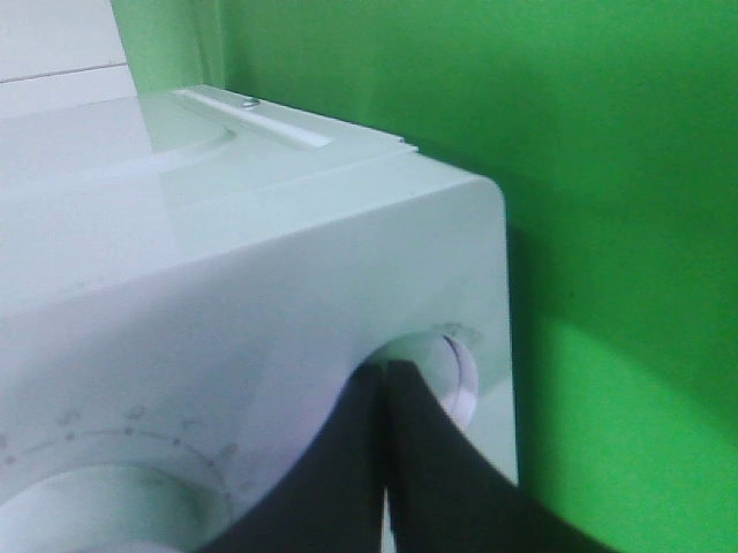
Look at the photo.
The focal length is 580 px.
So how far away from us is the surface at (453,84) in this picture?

approx. 0.143 m

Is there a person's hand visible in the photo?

No, there is no hand in view.

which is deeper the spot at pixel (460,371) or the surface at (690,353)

the spot at pixel (460,371)

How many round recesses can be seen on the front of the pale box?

Two

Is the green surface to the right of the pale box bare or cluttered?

Bare

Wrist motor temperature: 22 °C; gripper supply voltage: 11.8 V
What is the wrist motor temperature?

It is 22 °C.

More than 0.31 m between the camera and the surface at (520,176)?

no

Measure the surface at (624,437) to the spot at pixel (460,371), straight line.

approx. 0.036 m

